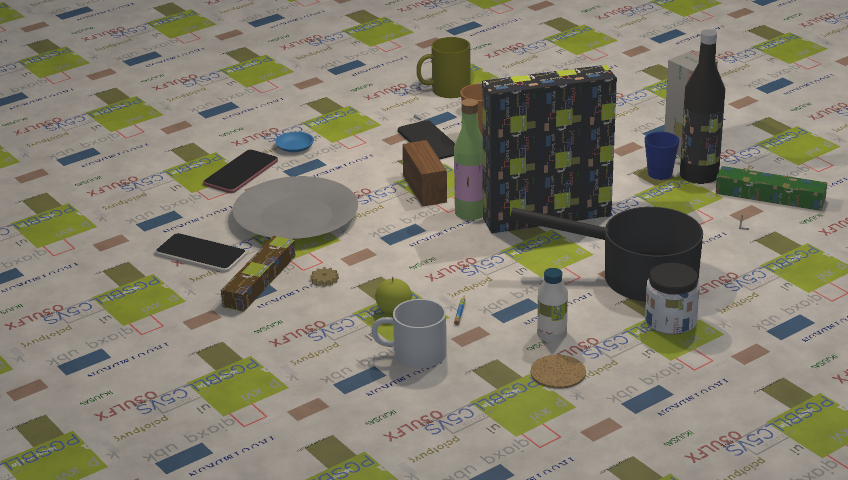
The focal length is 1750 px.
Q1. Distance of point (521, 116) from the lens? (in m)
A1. roughly 3.13 meters

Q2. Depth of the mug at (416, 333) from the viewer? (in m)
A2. roughly 2.85 meters

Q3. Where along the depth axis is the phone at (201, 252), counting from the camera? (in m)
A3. roughly 3.19 meters

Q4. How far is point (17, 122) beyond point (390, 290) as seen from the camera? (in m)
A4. roughly 0.69 meters

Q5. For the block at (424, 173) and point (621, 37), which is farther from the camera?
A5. point (621, 37)

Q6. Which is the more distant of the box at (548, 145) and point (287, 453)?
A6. the box at (548, 145)

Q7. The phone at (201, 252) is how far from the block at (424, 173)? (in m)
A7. roughly 0.45 meters

